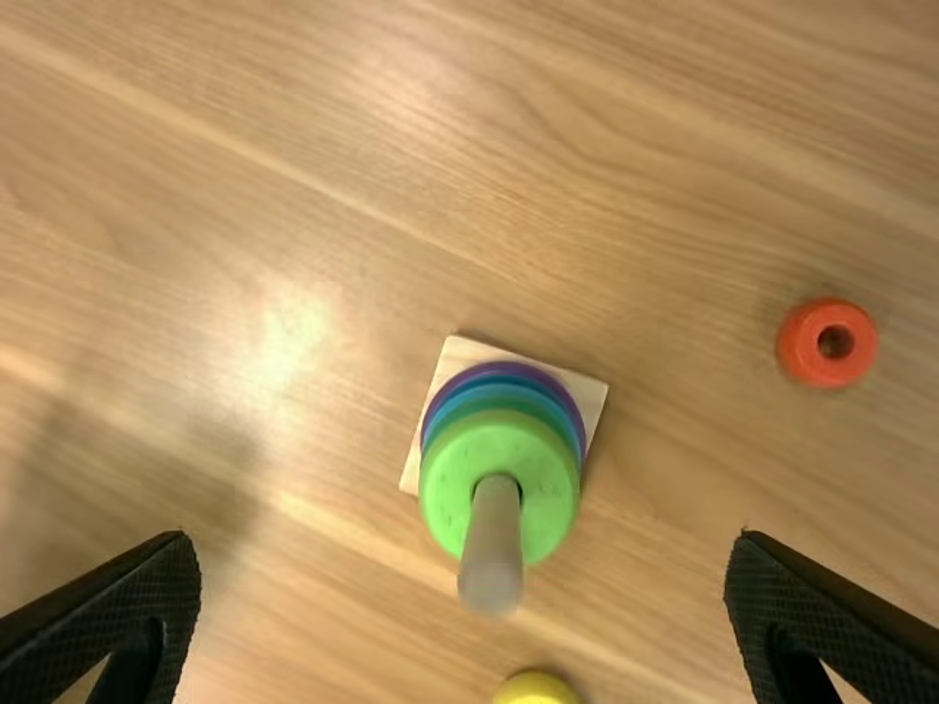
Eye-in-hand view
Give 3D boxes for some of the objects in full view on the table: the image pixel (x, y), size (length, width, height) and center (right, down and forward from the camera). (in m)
red ring: [800, 352]; [0.042, 0.040, 0.020]; [0.173, -0.004, 0.281] m

